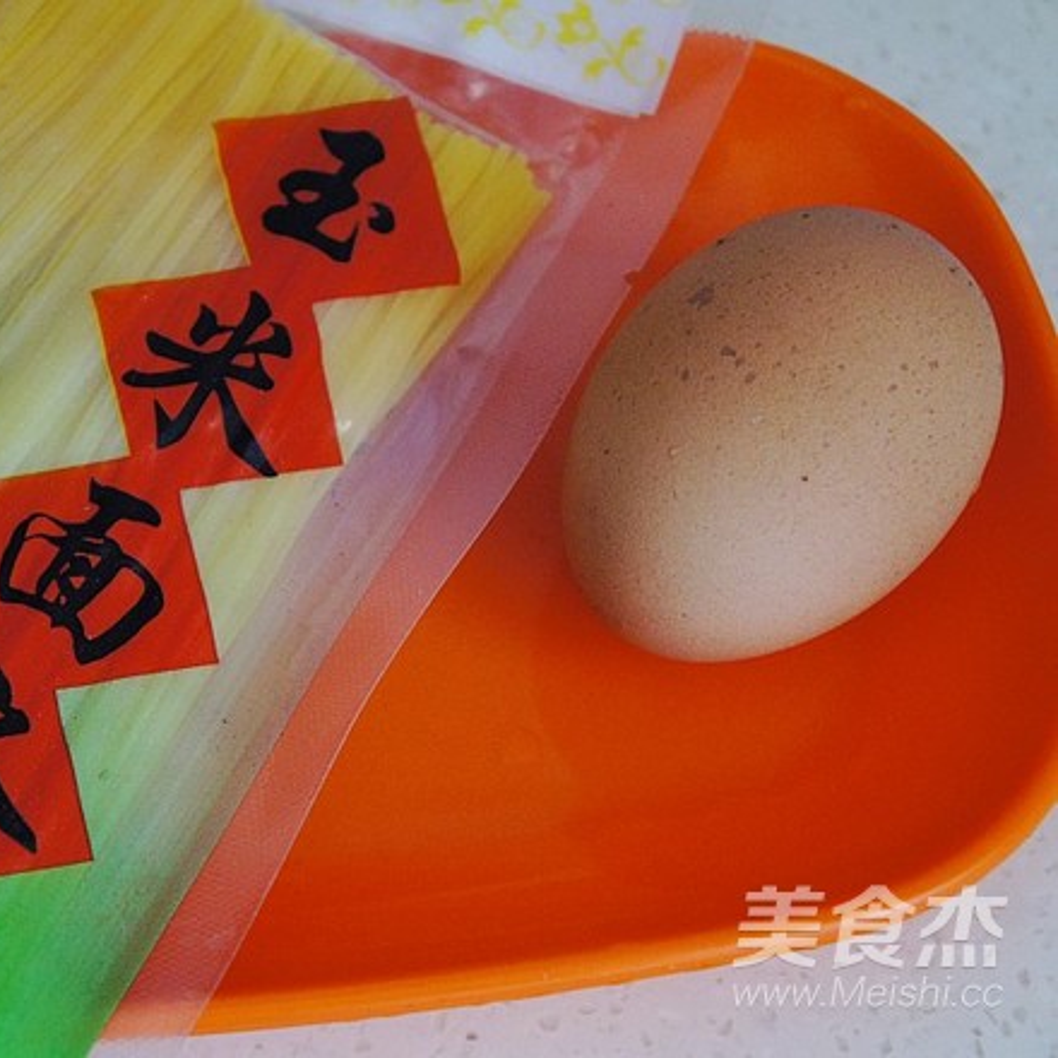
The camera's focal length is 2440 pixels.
grip width for the speckled eggshell at (780, 434) = 0.04m
the speckled eggshell at (780, 434) depth from viewpoint = 0.27m
